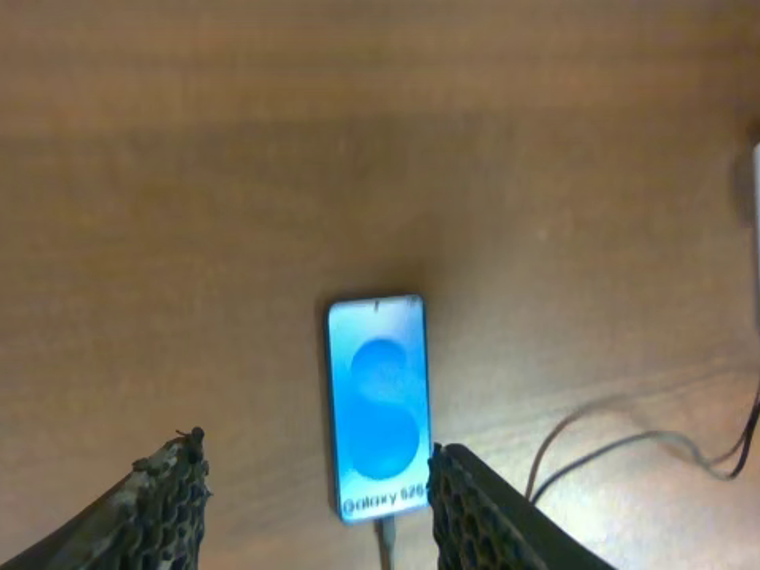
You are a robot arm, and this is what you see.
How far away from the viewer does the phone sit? 14.2 inches
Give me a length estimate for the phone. 6.2 inches
